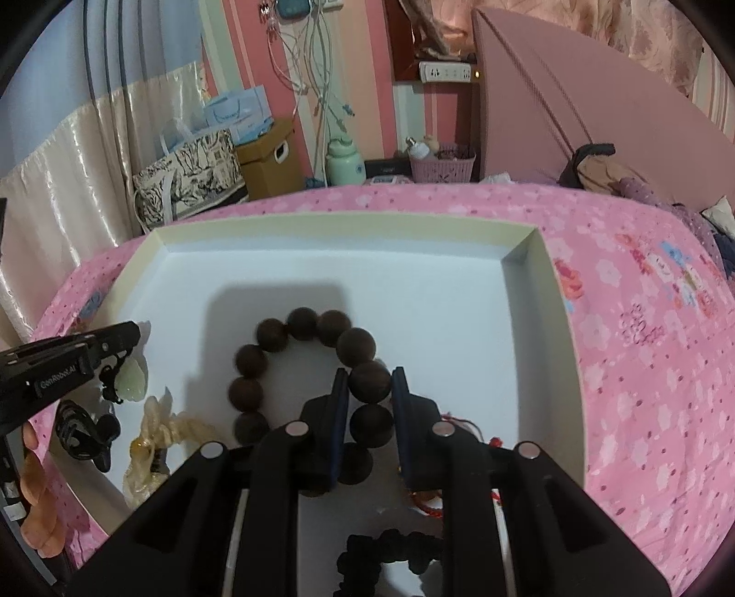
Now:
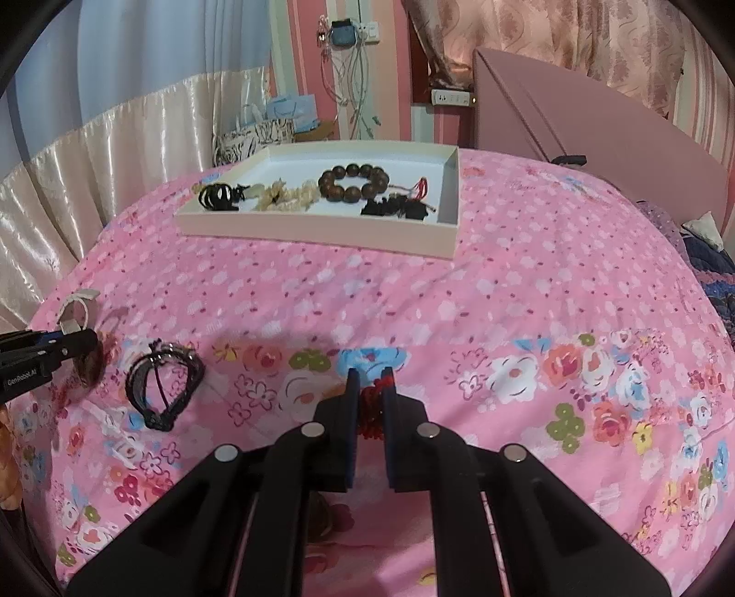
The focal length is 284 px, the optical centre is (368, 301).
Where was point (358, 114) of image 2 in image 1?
[323, 103]
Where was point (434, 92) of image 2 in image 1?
[424, 66]
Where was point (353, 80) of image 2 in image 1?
[313, 60]
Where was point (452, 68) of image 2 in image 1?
[444, 33]
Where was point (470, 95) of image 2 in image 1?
[471, 68]
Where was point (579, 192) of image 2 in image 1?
[694, 296]
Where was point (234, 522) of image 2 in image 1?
on the gripper
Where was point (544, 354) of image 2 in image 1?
out of view
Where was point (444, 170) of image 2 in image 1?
[508, 285]
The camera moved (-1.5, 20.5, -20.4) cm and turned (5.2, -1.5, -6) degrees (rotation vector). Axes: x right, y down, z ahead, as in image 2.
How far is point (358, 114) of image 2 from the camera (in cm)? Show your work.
Match in image 1: (323, 103)
Lens distortion: too large to triangulate
Estimated depth ≈ 93.6 cm
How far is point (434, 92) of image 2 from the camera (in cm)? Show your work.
Match in image 1: (424, 66)
Lens distortion: too large to triangulate
Estimated depth ≈ 81.1 cm
